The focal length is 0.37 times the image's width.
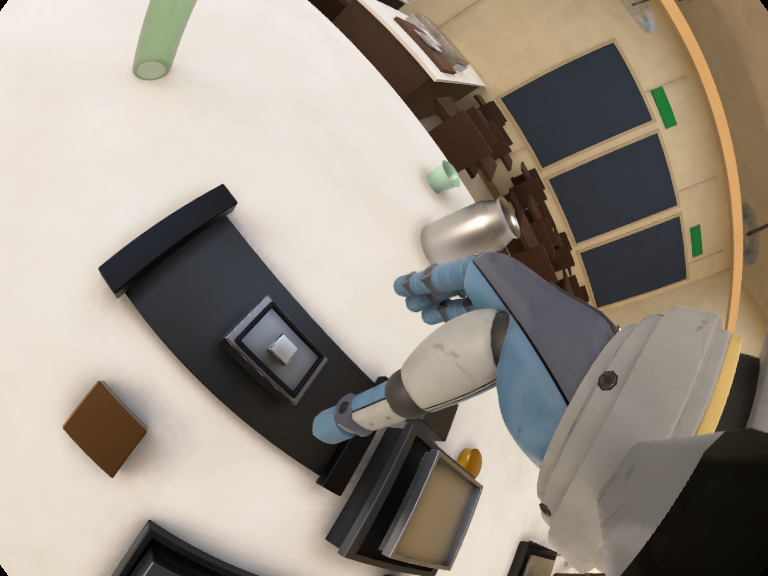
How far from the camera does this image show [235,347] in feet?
0.712

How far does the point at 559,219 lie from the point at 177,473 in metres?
4.960

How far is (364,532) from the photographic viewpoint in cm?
23.4

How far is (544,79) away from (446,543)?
14.831 feet

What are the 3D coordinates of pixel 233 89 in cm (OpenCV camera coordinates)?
(-23.6, -31.1, 32.7)

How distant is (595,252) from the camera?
3.855 m

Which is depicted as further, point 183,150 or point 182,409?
point 183,150

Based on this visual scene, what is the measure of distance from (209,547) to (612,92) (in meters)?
4.863

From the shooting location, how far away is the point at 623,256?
11.834ft

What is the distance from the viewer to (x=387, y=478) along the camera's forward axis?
0.280 m

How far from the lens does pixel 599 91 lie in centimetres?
240.9

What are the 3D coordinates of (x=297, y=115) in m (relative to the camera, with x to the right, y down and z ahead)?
(-0.147, -0.294, 0.410)

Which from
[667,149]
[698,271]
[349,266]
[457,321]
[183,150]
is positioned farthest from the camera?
[698,271]

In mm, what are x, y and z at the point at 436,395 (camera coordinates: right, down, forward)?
(16, 33, 82)

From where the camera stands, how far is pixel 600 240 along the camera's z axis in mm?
3720

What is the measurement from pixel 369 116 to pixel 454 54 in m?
1.956

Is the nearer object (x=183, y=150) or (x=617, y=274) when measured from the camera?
(x=183, y=150)

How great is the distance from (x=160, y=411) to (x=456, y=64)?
8.452 feet

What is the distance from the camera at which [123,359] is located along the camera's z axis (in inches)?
6.91

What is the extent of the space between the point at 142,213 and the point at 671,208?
5.479 m

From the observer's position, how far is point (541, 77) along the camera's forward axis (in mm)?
2711

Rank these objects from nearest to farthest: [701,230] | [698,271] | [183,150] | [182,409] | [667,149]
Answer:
[182,409], [183,150], [667,149], [701,230], [698,271]

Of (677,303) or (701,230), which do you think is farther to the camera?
(677,303)
